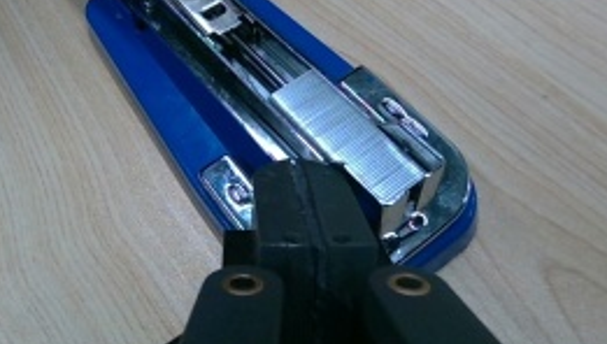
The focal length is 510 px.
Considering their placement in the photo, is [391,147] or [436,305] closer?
[436,305]

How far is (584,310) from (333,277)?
75mm

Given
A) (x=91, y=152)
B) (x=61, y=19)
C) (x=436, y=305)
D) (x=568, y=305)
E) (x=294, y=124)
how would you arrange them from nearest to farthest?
(x=436, y=305), (x=294, y=124), (x=568, y=305), (x=91, y=152), (x=61, y=19)

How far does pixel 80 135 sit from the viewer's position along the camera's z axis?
14.7 cm

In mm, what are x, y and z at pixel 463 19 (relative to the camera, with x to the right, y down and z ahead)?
(50, -48, 166)

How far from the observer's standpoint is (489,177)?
0.14 meters

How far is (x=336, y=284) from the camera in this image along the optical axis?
0.08 meters

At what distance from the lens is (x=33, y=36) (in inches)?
6.65

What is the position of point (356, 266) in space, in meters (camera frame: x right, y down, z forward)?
(0.008, 0.014, 0.077)

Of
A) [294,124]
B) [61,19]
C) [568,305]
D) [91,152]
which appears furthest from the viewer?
[61,19]

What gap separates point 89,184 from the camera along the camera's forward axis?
139 millimetres

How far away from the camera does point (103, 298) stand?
0.12m

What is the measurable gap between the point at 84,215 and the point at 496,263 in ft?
0.35

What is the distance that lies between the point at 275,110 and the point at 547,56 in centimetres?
9.7

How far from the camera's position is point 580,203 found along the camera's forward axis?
13.4cm

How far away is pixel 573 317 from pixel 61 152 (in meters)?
0.14

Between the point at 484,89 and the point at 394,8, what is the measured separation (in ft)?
0.14

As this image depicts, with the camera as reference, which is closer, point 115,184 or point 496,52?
point 115,184

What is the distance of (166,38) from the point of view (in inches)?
5.64

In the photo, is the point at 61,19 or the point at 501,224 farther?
the point at 61,19

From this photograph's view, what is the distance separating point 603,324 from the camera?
119mm

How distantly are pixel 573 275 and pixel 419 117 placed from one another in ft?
0.17

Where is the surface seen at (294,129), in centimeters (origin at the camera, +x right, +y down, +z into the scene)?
(-0.2, -0.8, 9.5)
